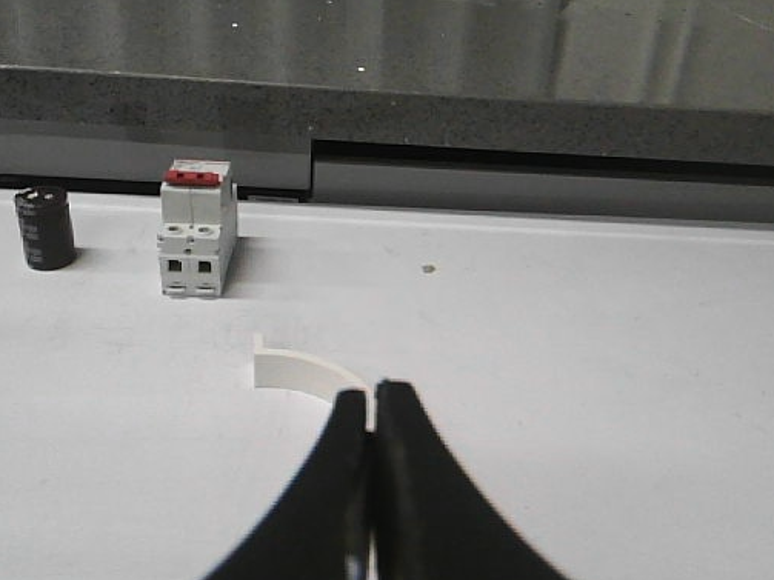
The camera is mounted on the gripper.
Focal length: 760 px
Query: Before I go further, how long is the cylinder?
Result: ~53 mm
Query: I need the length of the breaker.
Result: ~83 mm
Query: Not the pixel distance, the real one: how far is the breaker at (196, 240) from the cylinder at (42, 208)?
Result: ~100 mm
